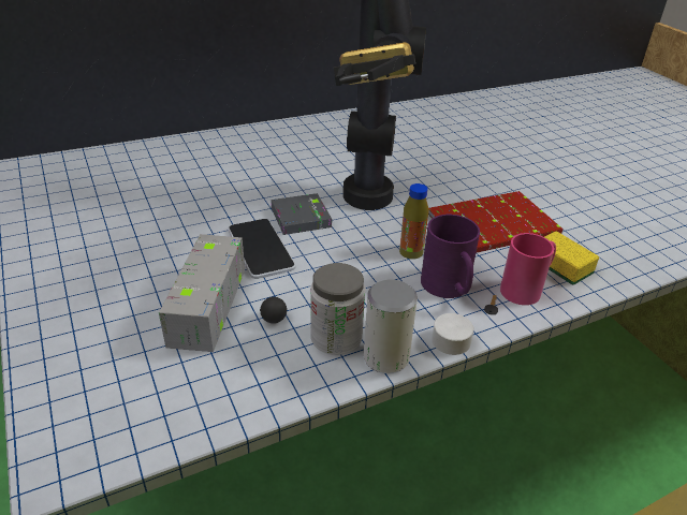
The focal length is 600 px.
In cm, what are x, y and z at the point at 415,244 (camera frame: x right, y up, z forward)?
(12.5, 2.3, 104.0)

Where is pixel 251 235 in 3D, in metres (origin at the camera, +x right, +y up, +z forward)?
(-0.162, 0.039, 1.088)

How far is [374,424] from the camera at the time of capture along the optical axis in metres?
1.917

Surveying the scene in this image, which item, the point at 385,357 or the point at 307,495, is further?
the point at 307,495

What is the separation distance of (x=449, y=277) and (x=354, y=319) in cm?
19.9

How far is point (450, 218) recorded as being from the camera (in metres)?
0.977

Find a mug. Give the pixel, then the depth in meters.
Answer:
(526, 268), 0.925 meters

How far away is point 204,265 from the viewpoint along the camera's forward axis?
91.8cm

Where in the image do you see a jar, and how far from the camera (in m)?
[337,308], 0.810 m

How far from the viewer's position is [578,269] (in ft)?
3.250

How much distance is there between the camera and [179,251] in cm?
105.8

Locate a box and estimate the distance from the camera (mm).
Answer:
[203, 294], 865 mm

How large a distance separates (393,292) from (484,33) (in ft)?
3.608

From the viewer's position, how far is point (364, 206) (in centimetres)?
117.4

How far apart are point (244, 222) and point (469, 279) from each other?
1.440 feet

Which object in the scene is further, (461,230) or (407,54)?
(461,230)

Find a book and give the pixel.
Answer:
(500, 218)

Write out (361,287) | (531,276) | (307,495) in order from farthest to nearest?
(307,495)
(531,276)
(361,287)

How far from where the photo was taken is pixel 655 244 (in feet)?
3.671

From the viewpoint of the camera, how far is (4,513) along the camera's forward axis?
167.2 centimetres

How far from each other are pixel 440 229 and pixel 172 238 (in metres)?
0.471
